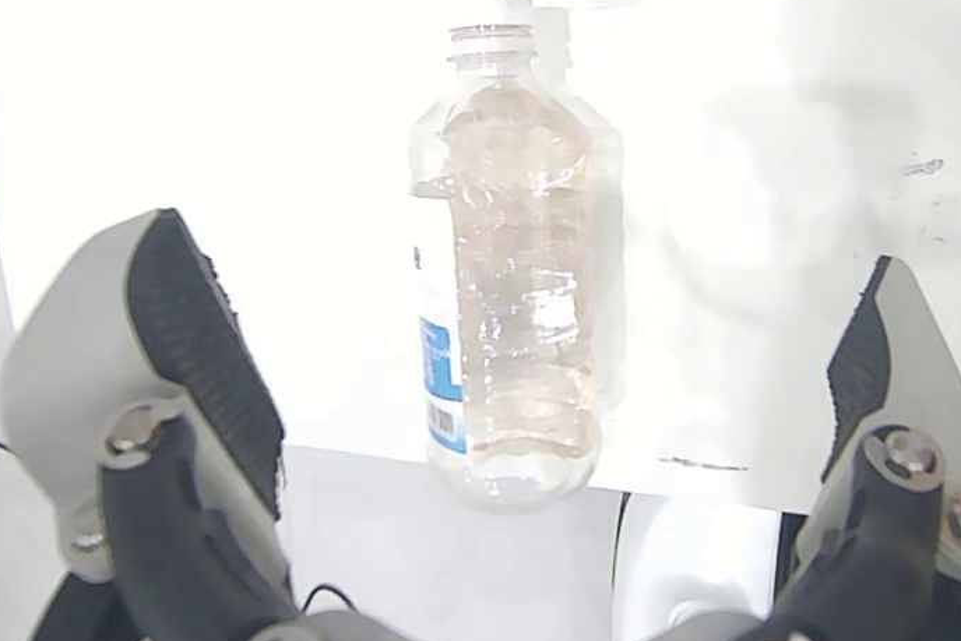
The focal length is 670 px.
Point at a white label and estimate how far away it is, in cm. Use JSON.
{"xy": [435, 247], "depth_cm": 22.2}
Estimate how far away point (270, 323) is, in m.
0.311
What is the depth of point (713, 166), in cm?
25.5
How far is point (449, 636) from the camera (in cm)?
113.0
